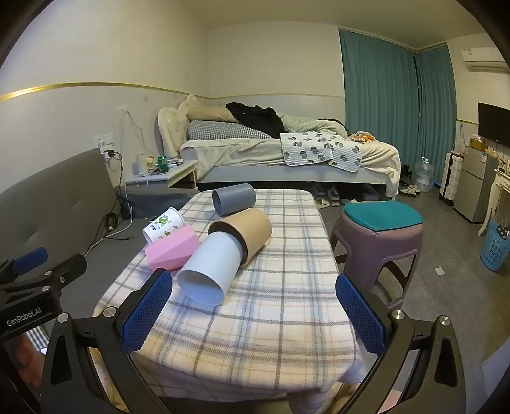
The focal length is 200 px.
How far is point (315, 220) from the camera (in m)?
0.462
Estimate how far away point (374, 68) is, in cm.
207.3
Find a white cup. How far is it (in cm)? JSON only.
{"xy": [171, 220], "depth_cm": 37.6}
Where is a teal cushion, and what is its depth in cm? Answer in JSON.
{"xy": [378, 216], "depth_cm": 54.5}
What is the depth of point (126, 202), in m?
0.933
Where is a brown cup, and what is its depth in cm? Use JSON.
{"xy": [250, 226], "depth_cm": 31.7}
